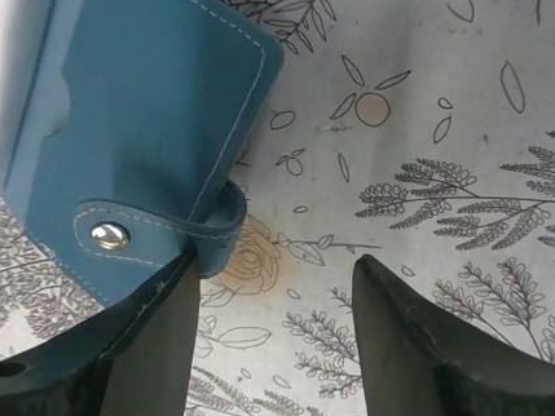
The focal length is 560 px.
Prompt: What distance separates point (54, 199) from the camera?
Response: 17.0 cm

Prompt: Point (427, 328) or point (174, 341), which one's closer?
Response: Point (427, 328)

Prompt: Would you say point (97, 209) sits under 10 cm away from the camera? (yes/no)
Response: No

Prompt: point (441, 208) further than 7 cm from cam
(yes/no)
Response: Yes

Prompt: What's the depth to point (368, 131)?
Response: 15.2 cm

